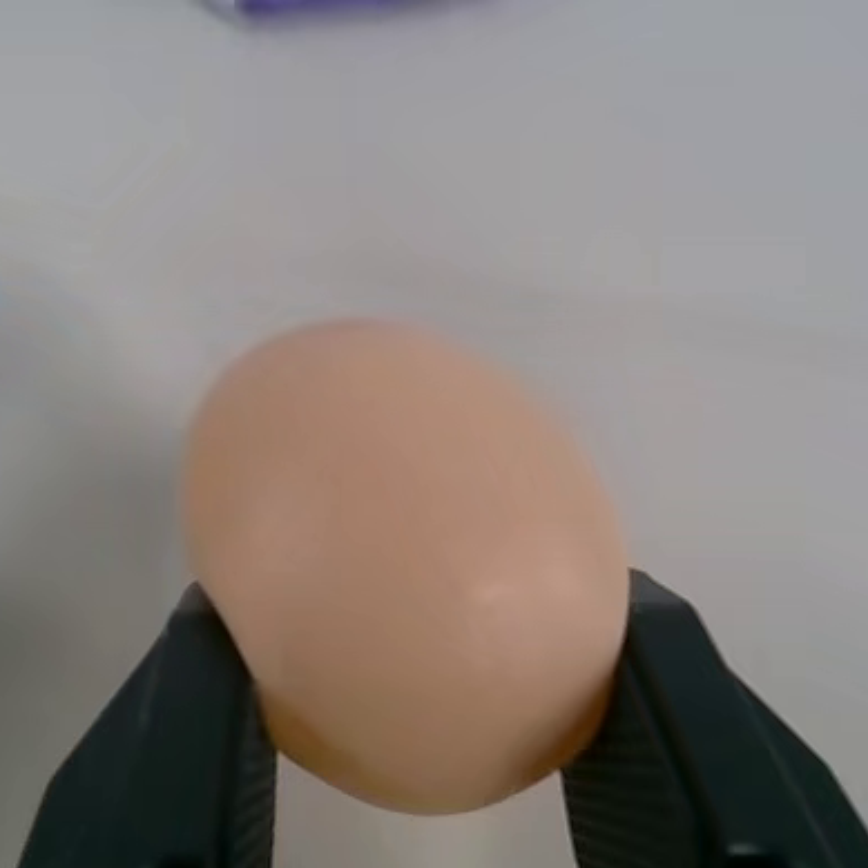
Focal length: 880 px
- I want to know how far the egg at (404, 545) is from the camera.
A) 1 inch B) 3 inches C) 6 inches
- B
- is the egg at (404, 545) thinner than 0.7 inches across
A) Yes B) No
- B
